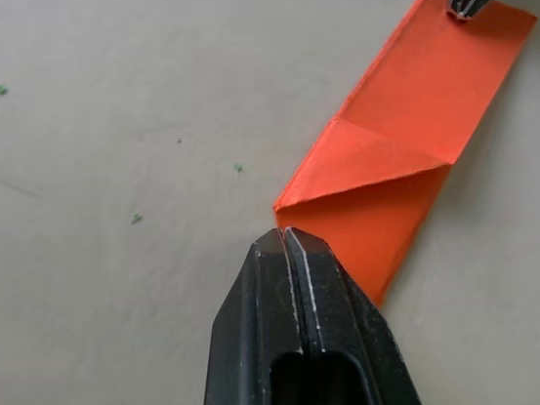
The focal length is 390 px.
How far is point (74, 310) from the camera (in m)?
0.096
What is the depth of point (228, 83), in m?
0.122
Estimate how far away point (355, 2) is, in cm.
13.5
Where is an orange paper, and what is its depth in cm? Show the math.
Position in the image: (361, 192)
Opposite edges: (346, 100), (455, 160)
Size in pixels = sqrt((455 - 346)^2 + (160 - 100)^2) = 124 px
Actual size ≈ 3.7 cm
Distance from the camera = focal length * actual size / size in pixels = 390 * 3.7 / 124 = 11.6 cm
